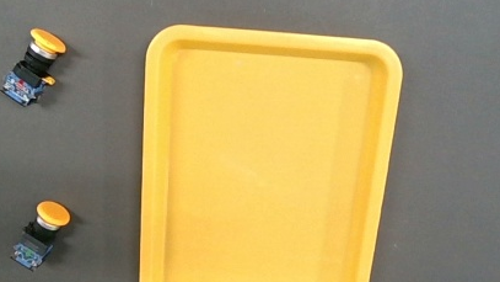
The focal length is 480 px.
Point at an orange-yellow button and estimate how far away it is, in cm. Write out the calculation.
Location: (53, 212)
Edge pixels: (37, 209), (68, 217)
Size in the image = √((68 − 37)² + (217 − 209)²) = 32 px
Real size ≈ 3.6 cm
Depth = focal length × real size ÷ size in the image = 480 × 3.6 ÷ 32 = 54.0 cm
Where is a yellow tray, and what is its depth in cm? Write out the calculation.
Location: (268, 126)
Edge pixels: (142, 168), (384, 187)
Size in the image = √((384 − 142)² + (187 − 168)²) = 243 px
Real size ≈ 26.6 cm
Depth = focal length × real size ÷ size in the image = 480 × 26.6 ÷ 243 = 52.5 cm
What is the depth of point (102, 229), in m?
0.58
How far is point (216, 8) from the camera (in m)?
0.51
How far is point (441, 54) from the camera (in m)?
0.51
